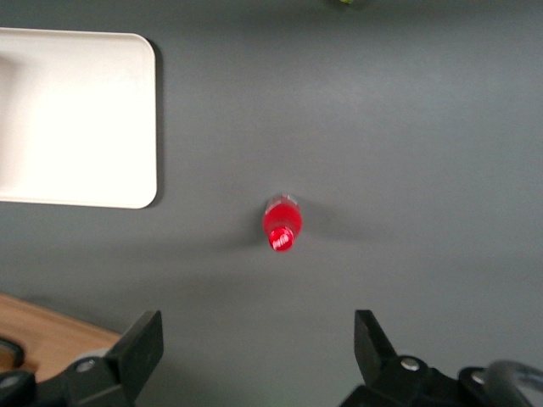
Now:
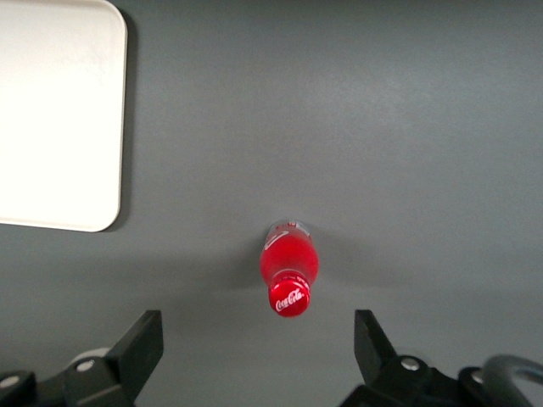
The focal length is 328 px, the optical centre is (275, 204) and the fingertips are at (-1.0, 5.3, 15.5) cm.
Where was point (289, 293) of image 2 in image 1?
[280, 236]
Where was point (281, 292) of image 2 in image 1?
[275, 236]
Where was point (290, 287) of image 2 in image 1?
[281, 233]
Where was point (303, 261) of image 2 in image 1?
[289, 220]
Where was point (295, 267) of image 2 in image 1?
[284, 223]
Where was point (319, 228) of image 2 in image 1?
[305, 198]
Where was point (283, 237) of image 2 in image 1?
[278, 205]
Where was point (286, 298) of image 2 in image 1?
[278, 239]
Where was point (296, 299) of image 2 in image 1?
[285, 241]
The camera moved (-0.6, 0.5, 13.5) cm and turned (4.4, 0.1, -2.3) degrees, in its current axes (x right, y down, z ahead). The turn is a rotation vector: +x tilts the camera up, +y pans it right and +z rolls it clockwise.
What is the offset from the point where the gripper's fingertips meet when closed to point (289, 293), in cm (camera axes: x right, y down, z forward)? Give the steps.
Same point in image 1: (280, 236)
Lens distortion: small
Corrected for the turn = (280, 236) rotated by (-4.4, -0.1, 2.3) degrees = (278, 262)
Parallax in y = 262 − 293 = -31 px
Pixels from centre = 262 − 204 = 58 px
Depth = (focal length × move down − pixels from centre × move ahead) / parallax = (328 × 0.5 − 58 × 13.5) / (-31) = (164 − 783) / (-31) = -619 / (-31) = 20.0 cm
Right of the camera = (x − centre x) × depth / focal length = (289 − 275) × 20.0 / 328 = 0.9 cm
Down from the camera = (y − centre y) × depth / focal length = (293 − 204) × 20.0 / 328 = 5.4 cm
Offset = (right, down, depth) − fingertips = (0.9, 5.4, 20.0) − (-1.0, 5.3, 15.5) = (1.9, 0.1, 4.5) cm
Would closing now pinch that exact spot? no
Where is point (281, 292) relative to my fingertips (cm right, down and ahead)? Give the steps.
Same point in image 1: (275, 236)
Lens distortion: small
Corrected for the turn = (275, 236) rotated by (-4.4, -0.1, 2.3) degrees = (273, 262)
Parallax in y = 262 − 292 = -30 px
Pixels from centre = 262 − 204 = 58 px
Depth = (focal length × move down − pixels from centre × move ahead) / parallax = (328 × 0.5 − 58 × 13.5) / (-30) = (164 − 783) / (-30) = -619 / (-30) = 20.6 cm
Right of the camera = (x − centre x) × depth / focal length = (281 − 275) × 20.6 / 328 = 0.4 cm
Down from the camera = (y − centre y) × depth / focal length = (292 − 204) × 20.6 / 328 = 5.5 cm
Offset = (right, down, depth) − fingertips = (0.4, 5.5, 20.6) − (-1.0, 5.3, 15.5) = (1.4, 0.2, 5.1) cm
Would closing now pinch that exact spot? no
